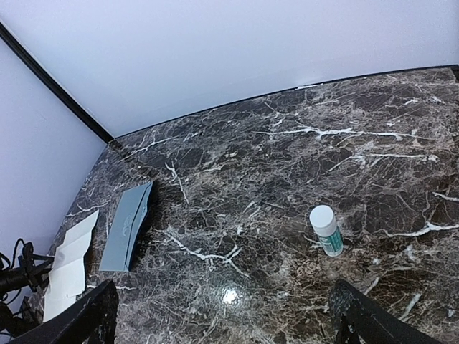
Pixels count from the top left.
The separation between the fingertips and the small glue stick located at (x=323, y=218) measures 5.8 inches.
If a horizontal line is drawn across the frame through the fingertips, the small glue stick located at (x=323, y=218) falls above it.
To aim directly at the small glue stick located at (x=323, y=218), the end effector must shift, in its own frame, down.
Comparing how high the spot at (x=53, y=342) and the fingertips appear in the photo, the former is lower.
